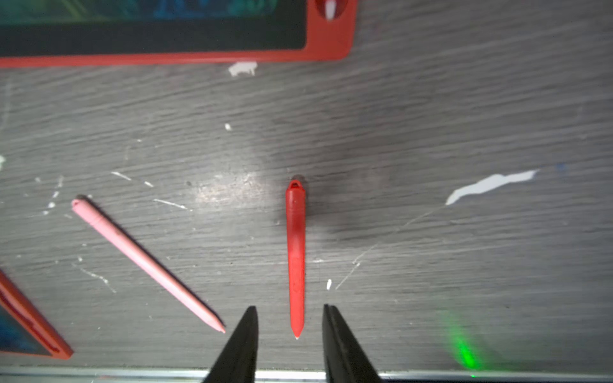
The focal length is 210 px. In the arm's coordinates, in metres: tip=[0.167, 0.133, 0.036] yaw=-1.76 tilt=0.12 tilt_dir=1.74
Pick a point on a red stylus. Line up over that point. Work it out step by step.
Red stylus: pixel (296, 258)
Spot straight below the gripper: (306, 265)
Offset right in the image ≈ -0.005 m
Offset up in the image ≈ 0.006 m
Image right, in the arm's axes = (cos(yaw), sin(yaw)) = (cos(-1.76), sin(-1.76)) = (-0.188, -0.982)
Image up, in the arm's axes = (-sin(yaw), cos(yaw)) = (0.982, -0.188)
Move = offset right × image right + offset up × image up = -0.005 × (-0.188, -0.982) + 0.006 × (0.982, -0.188) = (0.007, 0.004) m
Target = tip + move = (0.167, 0.133) + (0.007, 0.004) = (0.174, 0.137) m
Length of the move = √(0.007² + 0.004²) = 0.008 m
Lined up before the move (within 0.02 m)? 0.008 < 0.02, so yes
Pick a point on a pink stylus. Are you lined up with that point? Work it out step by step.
Pink stylus: pixel (145, 261)
Spot straight below the gripper: (306, 265)
Offset right in the image ≈ -0.097 m
Offset up in the image ≈ -0.007 m
Image right, in the arm's axes = (cos(yaw), sin(yaw)) = (cos(-1.76), sin(-1.76)) = (-0.188, -0.982)
Image up, in the arm's axes = (-sin(yaw), cos(yaw)) = (0.982, -0.188)
Move = offset right × image right + offset up × image up = -0.097 × (-0.188, -0.982) + (-0.007) × (0.982, -0.188) = (0.011, 0.097) m
Target = tip + move = (0.167, 0.133) + (0.011, 0.097) = (0.178, 0.230) m
Length of the move = √(0.011² + 0.097²) = 0.098 m
Lined up (within 0.02 m)? 0.098 ≥ 0.02, so no
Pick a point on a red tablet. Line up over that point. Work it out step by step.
Red tablet: pixel (165, 59)
Spot straight below the gripper: (306, 265)
Offset right in the image ≈ -0.052 m
Offset up in the image ≈ 0.092 m
Image right, in the arm's axes = (cos(yaw), sin(yaw)) = (cos(-1.76), sin(-1.76)) = (-0.188, -0.982)
Image up, in the arm's axes = (-sin(yaw), cos(yaw)) = (0.982, -0.188)
Move = offset right × image right + offset up × image up = -0.052 × (-0.188, -0.982) + 0.092 × (0.982, -0.188) = (0.100, 0.034) m
Target = tip + move = (0.167, 0.133) + (0.100, 0.034) = (0.267, 0.167) m
Length of the move = √(0.100² + 0.034²) = 0.106 m
Lined up before the move (within 0.02 m)? 0.106 ≥ 0.02, so no
